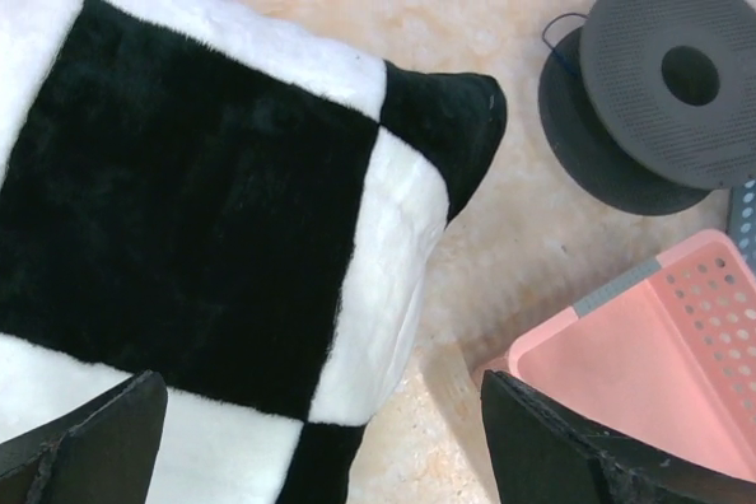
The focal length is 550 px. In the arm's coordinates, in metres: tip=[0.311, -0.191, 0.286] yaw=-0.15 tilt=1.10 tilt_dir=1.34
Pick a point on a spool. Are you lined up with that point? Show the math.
Spool: at (668, 98)
Where the gripper would land if lowered vertically: (286, 398)
Offset right in the image ≈ 0.315 m
Offset up in the image ≈ 0.247 m
Image right, in the arm's axes = (cos(yaw), sin(yaw)) = (cos(-0.15), sin(-0.15)) = (0.989, -0.149)
Image up, in the arm's axes = (-sin(yaw), cos(yaw)) = (0.149, 0.989)
Move = offset right × image right + offset up × image up = 0.315 × (0.989, -0.149) + 0.247 × (0.149, 0.989) = (0.348, 0.197) m
New position = tip + move = (0.311, -0.191) + (0.348, 0.197) = (0.659, 0.006) m
Distance to move = √(0.348² + 0.197²) = 0.400 m
Lined up (within 0.02 m)? 0.400 ≥ 0.02, so no
